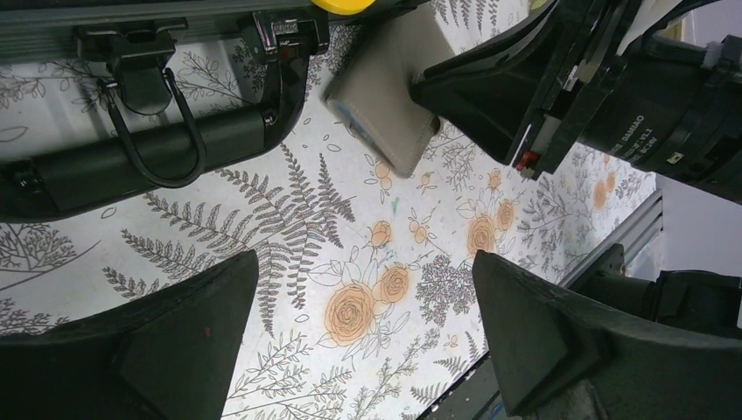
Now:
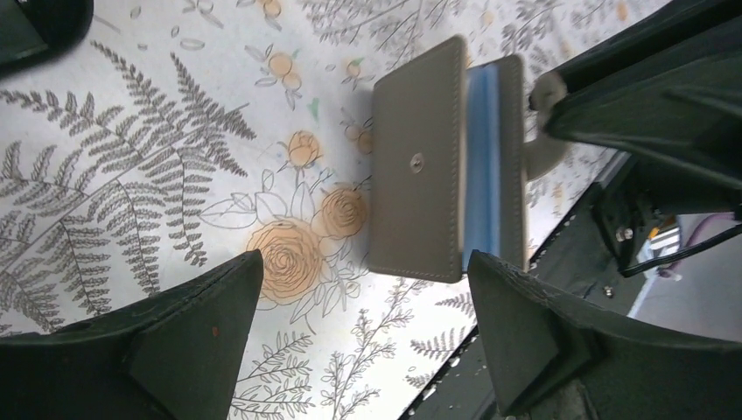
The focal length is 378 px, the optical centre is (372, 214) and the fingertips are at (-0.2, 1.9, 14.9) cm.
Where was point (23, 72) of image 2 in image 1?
[240, 160]
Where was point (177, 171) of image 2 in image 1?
[302, 238]
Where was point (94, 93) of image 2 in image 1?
[269, 175]
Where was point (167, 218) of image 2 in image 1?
[289, 271]
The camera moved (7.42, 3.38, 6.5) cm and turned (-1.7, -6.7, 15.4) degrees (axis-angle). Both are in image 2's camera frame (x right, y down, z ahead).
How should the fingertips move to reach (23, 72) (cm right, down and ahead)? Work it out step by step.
Match in image 1: (240, 160)
Lens distortion: small
With the camera's turn undone = (240, 160) rotated by (1.7, 6.7, -15.4) degrees = (276, 181)
Disparity in x = 276 − 23 = 253 px
Pixels from centre = 276 − 372 = -96 px
Depth = (focal length × move right − pixels from centre × move ahead) ÷ disparity = (378 × 7.42 − (-96) × 6.5) ÷ 253 = (2804.76 − (-624)) ÷ 253 = 3428.76 ÷ 253 = 13.6 cm
Right of the camera = (x − centre x) × depth ÷ focal length = (23 − 372) × 13.6 ÷ 378 = -12.6 cm
Down from the camera = (y − centre y) × depth ÷ focal length = (72 − 214) × 13.6 ÷ 378 = -5.1 cm
From the fingertips = (right, down, depth) − fingertips = (-12.6, -5.1, 13.6) − (-0.2, 1.9, 14.9) = (-12.4, -7.0, -1.3) cm
Would the fingertips close on that exact spot? no
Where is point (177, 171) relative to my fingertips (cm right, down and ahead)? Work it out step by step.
Match in image 1: (302, 238)
Lens distortion: small
With the camera's turn undone = (302, 238) rotated by (1.7, 6.7, -15.4) degrees = (354, 238)
Disparity in x = 354 − 177 = 177 px
Pixels from centre = 354 − 372 = -18 px
Depth = (focal length × move right − pixels from centre × move ahead) ÷ disparity = (378 × 7.42 − (-18) × 6.5) ÷ 177 = (2804.76 − (-117)) ÷ 177 = 2921.76 ÷ 177 = 16.5 cm
Right of the camera = (x − centre x) × depth ÷ focal length = (177 − 372) × 16.5 ÷ 378 = -8.5 cm
Down from the camera = (y − centre y) × depth ÷ focal length = (171 − 214) × 16.5 ÷ 378 = -1.9 cm
From the fingertips = (right, down, depth) − fingertips = (-8.5, -1.9, 16.5) − (-0.2, 1.9, 14.9) = (-8.3, -3.8, 1.6) cm
Would the fingertips close on that exact spot? no
